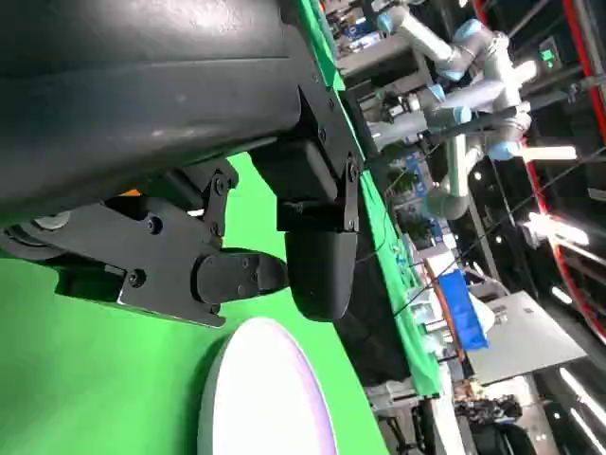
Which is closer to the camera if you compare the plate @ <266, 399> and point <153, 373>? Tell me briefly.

The closer one is point <153, 373>.

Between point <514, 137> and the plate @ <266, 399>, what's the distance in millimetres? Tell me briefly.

roughly 1741 mm

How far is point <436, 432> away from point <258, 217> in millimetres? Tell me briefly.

About 1068 mm apart.

